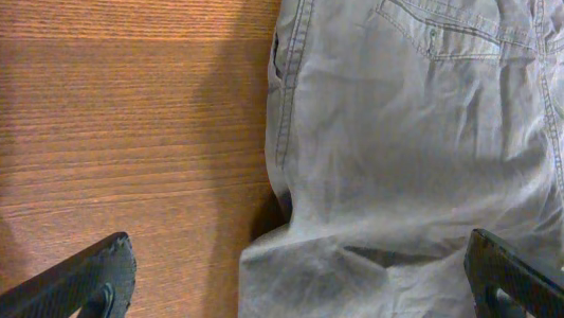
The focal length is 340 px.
answer left or right: which way must the shorts located at (x=453, y=107) move to be horizontally centred in the image?
left
With the wrist camera held in place, toward which side should the back pocket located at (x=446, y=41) be moved to centre it horizontally in the image?
left
Vertical direction only, in the image: which way is the shorts located at (x=453, y=107) from the back pocket, up or down?
down
